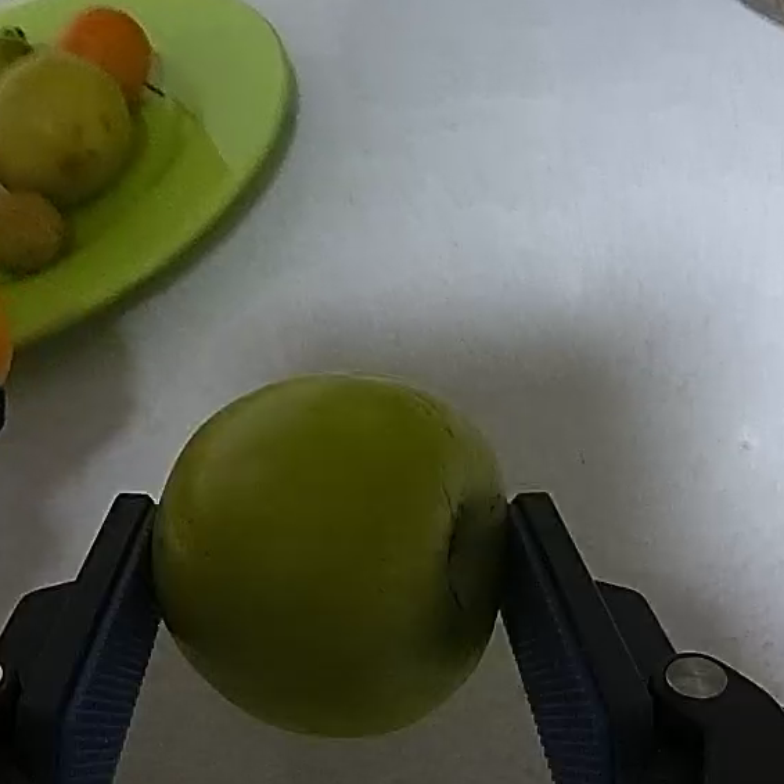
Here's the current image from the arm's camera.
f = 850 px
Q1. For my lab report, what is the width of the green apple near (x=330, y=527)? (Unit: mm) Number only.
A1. 44

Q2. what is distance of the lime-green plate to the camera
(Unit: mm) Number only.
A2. 299

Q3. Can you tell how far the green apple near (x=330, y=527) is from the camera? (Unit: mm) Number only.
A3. 92

